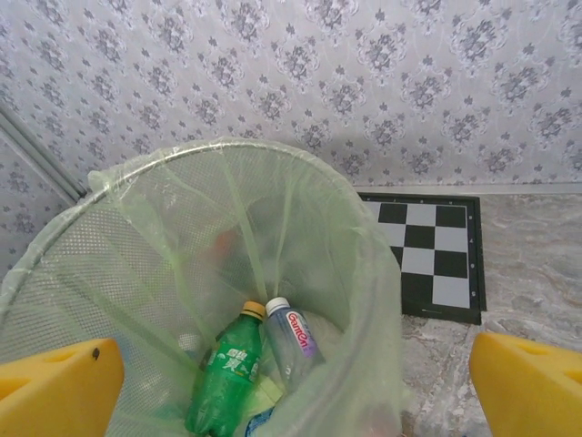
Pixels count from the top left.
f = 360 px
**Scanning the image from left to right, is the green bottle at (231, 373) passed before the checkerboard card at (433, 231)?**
yes

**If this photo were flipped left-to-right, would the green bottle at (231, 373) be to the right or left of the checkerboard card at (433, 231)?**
right

